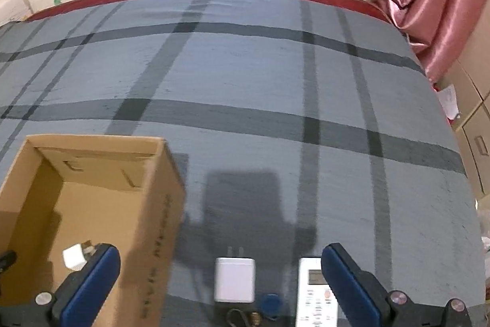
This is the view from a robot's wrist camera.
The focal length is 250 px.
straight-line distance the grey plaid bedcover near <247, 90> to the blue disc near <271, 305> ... 0.34 metres
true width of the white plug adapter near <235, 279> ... 0.04 metres
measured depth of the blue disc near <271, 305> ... 0.25 metres
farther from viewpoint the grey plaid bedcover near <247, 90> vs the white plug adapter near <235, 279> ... the grey plaid bedcover
